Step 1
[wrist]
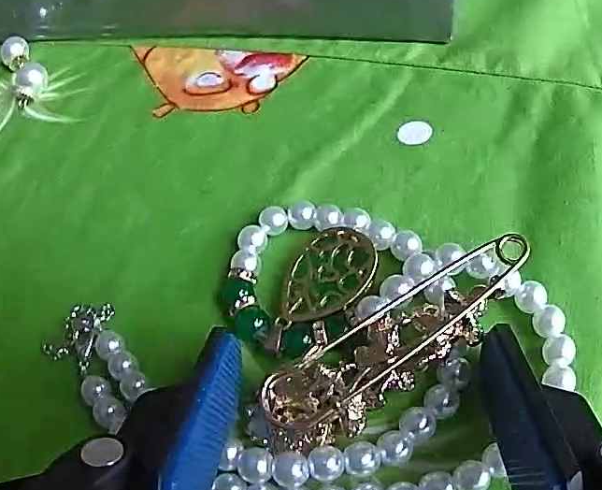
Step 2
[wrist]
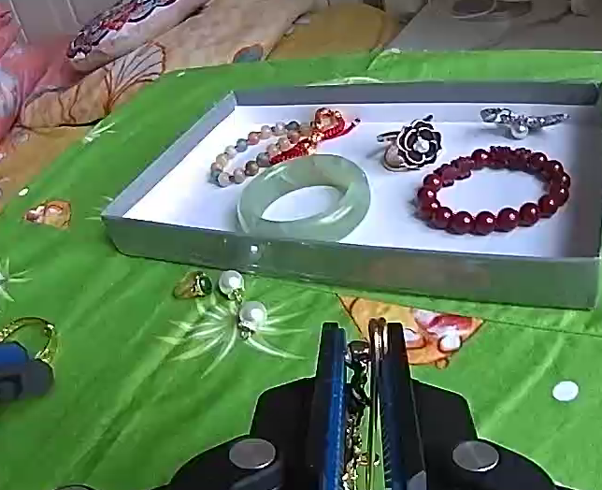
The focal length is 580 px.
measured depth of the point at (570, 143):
32.5 cm.
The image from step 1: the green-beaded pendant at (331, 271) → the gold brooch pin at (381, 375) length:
3.1 cm.
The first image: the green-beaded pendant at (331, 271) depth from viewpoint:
13.9 cm.
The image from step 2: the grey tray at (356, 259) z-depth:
27.0 cm.
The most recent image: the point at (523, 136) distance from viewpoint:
34.4 cm.
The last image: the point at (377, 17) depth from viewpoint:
106.7 cm.
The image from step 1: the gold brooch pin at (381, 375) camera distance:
11.8 cm.
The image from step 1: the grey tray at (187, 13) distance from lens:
20.1 cm.
